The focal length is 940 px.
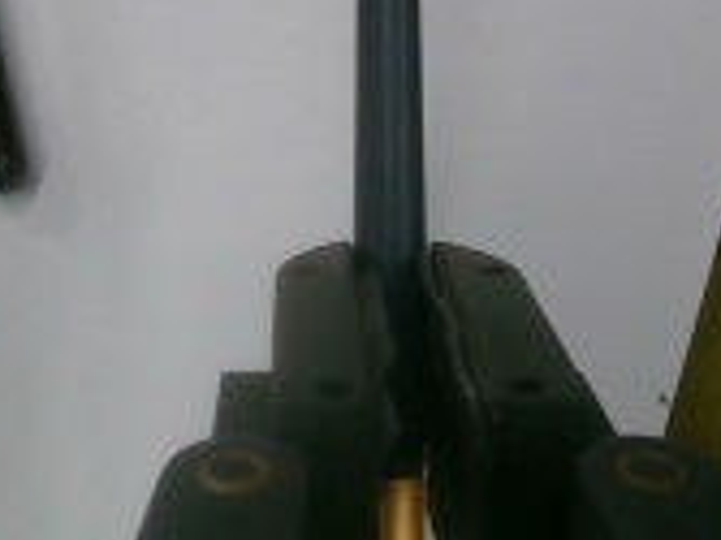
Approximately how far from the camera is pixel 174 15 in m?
0.198

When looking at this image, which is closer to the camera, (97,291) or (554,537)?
(554,537)

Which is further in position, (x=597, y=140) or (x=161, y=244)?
(x=597, y=140)

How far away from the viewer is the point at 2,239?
0.181 metres

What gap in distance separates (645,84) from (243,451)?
0.174m

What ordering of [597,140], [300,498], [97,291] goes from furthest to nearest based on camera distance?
[597,140] > [97,291] > [300,498]

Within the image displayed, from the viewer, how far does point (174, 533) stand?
0.206 ft

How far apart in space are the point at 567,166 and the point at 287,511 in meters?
0.159

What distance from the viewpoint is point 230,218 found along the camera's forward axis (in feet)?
0.629

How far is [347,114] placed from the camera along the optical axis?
0.201 metres

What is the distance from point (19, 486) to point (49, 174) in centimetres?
6.1

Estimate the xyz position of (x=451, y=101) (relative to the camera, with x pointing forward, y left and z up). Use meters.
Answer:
(0.207, -0.019, 0.037)

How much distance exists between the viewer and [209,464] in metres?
0.070

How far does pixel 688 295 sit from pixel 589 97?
0.161 ft

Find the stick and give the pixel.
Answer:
[382,6]

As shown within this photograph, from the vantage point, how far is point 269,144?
0.197 meters

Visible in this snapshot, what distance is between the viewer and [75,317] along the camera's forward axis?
0.181 metres

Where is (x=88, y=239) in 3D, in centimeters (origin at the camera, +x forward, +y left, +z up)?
(18.5, 5.5, 0.6)
